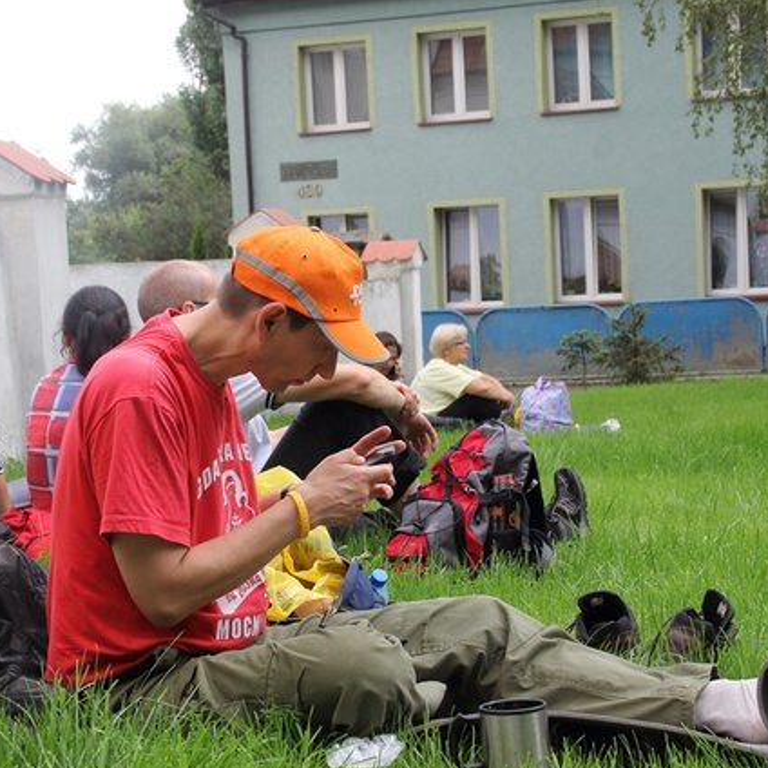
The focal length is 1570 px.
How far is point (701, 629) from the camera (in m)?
4.656
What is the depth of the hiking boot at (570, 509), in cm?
718.4
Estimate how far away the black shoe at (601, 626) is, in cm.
480.1
